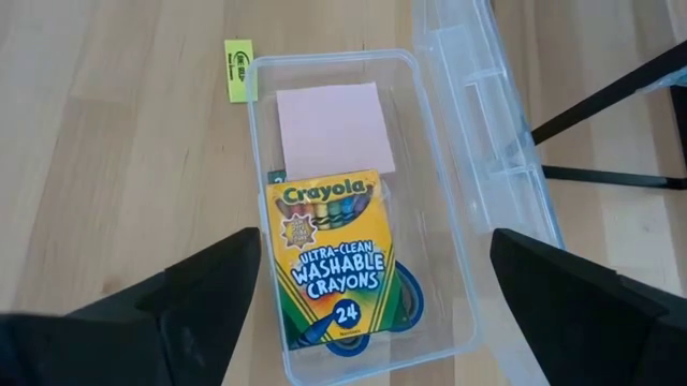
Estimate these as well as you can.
**From the tips of the fingers, how far forward along the approach axis is the crayon box at pixel (327, 258) (cm)?**
8.3

**gap between jaw tips and the yellow block at pixel (238, 55) (cm)?**
22.1

**Work out how much the end effector should move sideways and vertically to point at the crayon box at pixel (327, 258). [cm]**
1.7 left / 5.4 down

